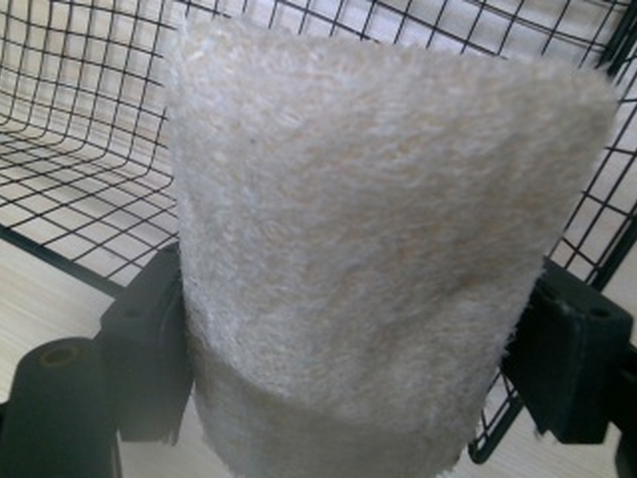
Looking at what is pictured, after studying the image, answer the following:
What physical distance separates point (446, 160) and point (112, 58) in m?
0.209

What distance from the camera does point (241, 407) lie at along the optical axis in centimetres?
7.3

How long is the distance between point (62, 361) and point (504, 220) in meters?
0.065

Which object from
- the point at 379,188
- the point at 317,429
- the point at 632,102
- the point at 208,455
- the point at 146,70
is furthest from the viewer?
the point at 208,455

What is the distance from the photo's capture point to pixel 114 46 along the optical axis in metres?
0.203

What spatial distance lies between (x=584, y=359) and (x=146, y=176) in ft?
0.658

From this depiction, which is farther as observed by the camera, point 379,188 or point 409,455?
point 409,455

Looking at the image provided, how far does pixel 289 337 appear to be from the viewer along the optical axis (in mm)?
63

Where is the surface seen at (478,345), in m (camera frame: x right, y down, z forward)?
(0.025, 0.016, 0.067)

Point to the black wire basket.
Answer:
(12, 110)

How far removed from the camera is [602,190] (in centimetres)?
16.3

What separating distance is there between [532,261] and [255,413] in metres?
0.049

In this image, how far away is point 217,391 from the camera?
0.247 feet

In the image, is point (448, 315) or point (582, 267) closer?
point (448, 315)

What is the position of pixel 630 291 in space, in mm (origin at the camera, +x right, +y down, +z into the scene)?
(119, 20, 168)

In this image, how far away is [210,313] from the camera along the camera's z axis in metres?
0.068

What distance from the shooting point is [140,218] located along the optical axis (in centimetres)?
22.0

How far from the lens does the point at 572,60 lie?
0.502 ft
